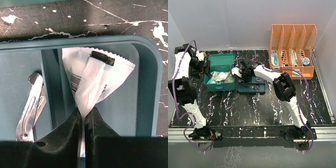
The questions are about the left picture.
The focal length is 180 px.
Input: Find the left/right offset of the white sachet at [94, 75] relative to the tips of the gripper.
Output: 8mm to the right
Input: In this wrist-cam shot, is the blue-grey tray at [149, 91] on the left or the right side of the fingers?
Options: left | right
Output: right
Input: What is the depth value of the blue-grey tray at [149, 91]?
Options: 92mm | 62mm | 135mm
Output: 135mm
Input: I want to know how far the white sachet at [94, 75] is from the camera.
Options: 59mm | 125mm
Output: 125mm
